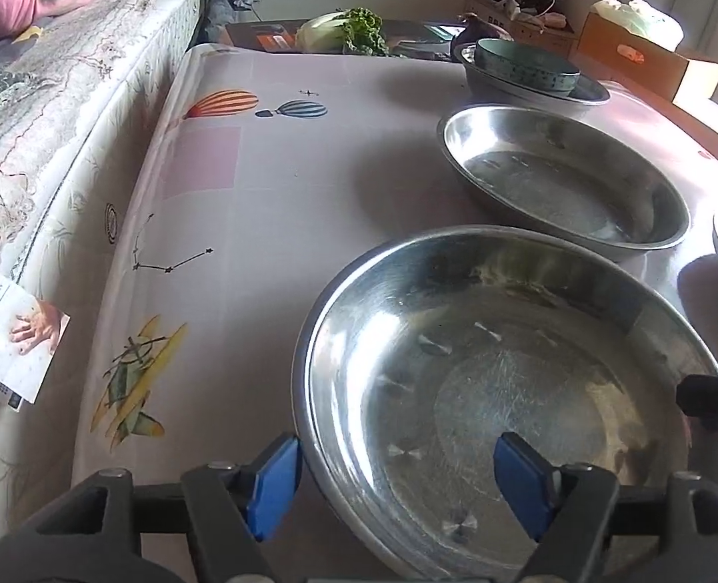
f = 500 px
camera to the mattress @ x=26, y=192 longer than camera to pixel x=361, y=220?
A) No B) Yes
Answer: A)
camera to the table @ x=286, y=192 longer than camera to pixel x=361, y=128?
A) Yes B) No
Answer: B)
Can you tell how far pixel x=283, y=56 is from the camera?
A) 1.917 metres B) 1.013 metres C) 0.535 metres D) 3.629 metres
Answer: C)
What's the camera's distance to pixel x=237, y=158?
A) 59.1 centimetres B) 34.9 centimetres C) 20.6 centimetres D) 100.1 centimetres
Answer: B)
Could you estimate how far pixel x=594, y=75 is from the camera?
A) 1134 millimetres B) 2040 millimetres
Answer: A)
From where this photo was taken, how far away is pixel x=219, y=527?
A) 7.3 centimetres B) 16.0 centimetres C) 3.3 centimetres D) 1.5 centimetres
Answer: A)
